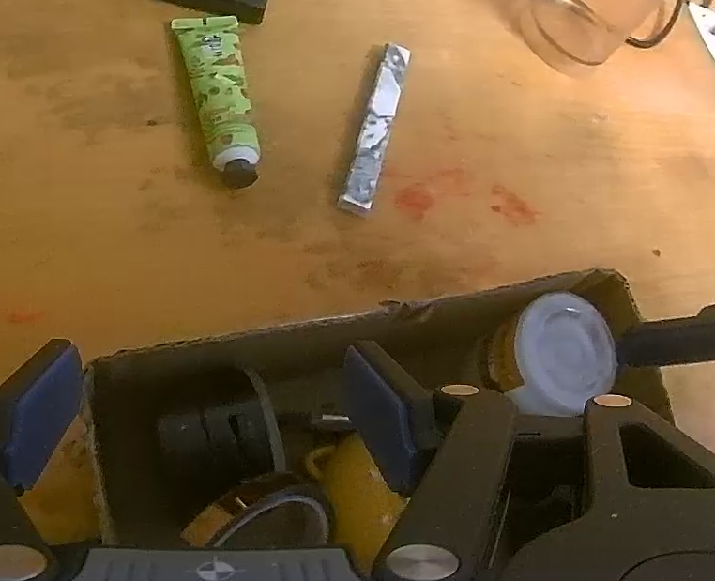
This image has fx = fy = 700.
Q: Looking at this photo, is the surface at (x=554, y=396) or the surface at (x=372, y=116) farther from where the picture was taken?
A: The surface at (x=372, y=116), I'd say.
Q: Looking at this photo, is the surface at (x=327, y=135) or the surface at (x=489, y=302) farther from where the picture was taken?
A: The surface at (x=327, y=135), I'd say.
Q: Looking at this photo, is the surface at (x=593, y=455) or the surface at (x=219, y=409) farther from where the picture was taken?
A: The surface at (x=219, y=409), I'd say.
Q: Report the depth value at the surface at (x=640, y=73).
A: I'd estimate 503 mm.
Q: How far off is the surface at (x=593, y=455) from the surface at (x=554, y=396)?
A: Around 186 mm, point to point.
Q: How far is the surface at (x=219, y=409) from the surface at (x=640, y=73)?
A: It's about 435 mm.
